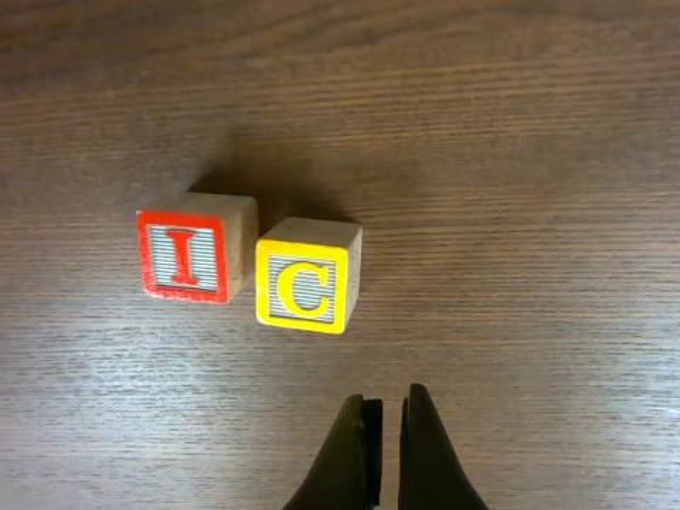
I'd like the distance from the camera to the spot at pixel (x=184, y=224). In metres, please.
0.150
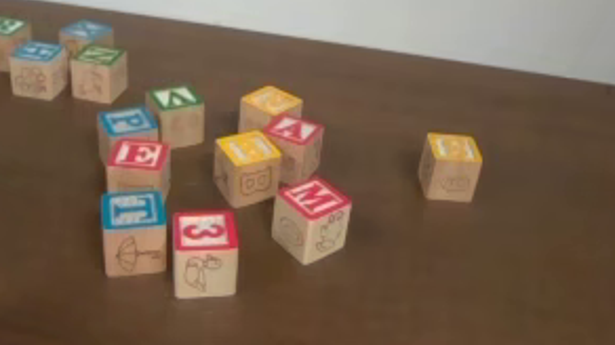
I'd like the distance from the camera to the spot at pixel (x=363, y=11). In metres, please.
0.599
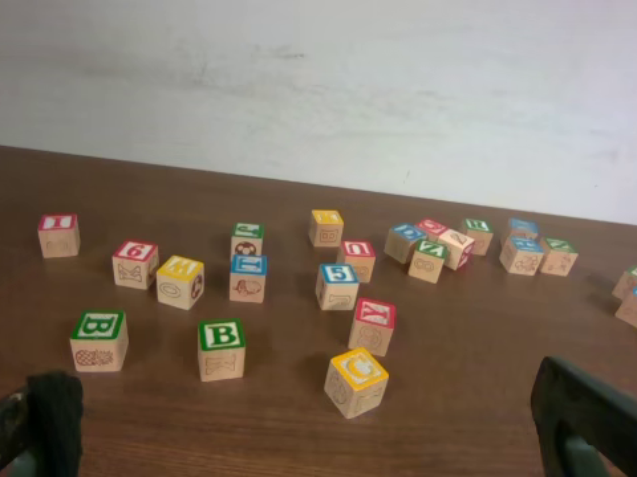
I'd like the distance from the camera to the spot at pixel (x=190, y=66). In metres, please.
0.536
